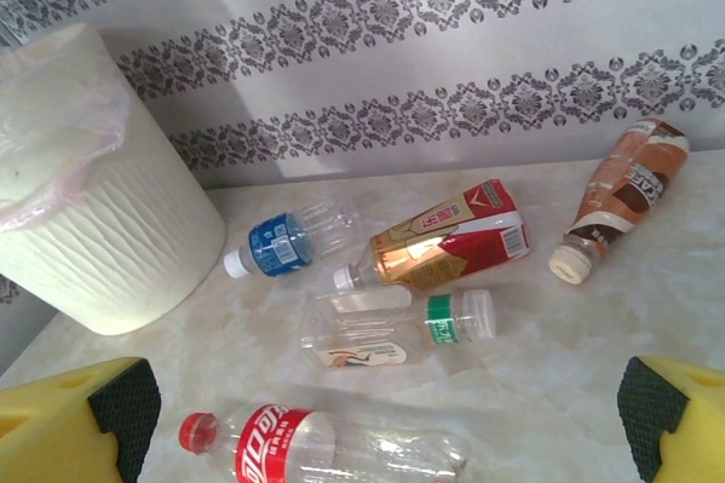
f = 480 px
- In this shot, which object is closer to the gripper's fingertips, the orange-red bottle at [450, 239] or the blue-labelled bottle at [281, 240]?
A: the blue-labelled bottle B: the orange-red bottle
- B
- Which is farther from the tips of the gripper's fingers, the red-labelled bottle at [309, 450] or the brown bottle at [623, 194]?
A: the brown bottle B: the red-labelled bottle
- A
